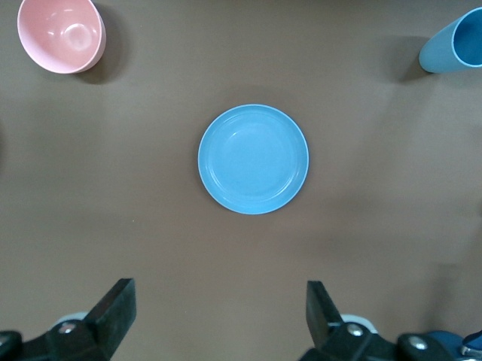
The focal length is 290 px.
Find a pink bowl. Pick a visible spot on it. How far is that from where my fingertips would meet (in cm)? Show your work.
Where the fingertips would meet: pixel (223, 287), depth: about 16.4 cm
Pink bowl: pixel (62, 34), depth: about 50.5 cm
Ahead = object depth - fingertip depth = 50.5 - 16.4 = 34.1 cm
Right of the fingertips: about -30.6 cm
Down from the fingertips: about -31.7 cm
Straight-line distance = sqrt(ahead^2 + right^2 + down^2) = sqrt(34.1^2 + (-30.6)^2 + (-31.7)^2) = 55.7 cm
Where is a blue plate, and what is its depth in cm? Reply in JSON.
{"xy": [253, 159], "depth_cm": 54.0}
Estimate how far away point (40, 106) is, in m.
0.538
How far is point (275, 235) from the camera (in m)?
0.568
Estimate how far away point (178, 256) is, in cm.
58.2
